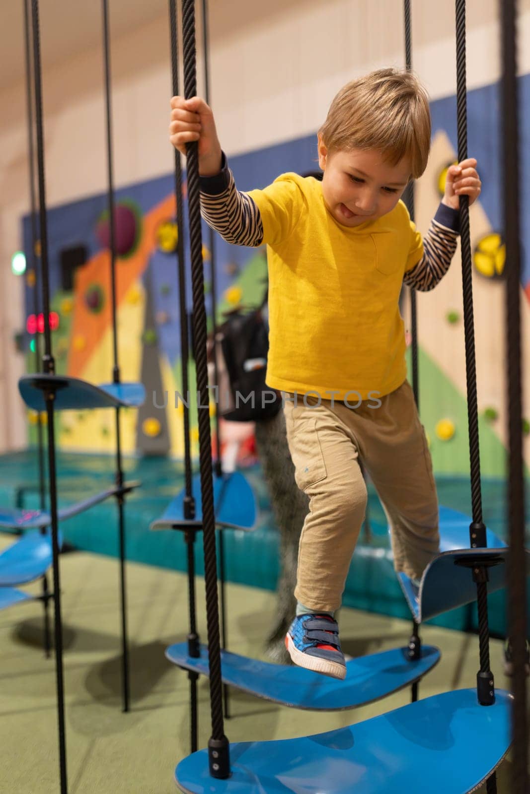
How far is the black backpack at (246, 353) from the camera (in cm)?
192.8
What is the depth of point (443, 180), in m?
3.320
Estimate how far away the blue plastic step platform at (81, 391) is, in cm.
145.5
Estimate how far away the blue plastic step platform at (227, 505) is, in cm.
169.0
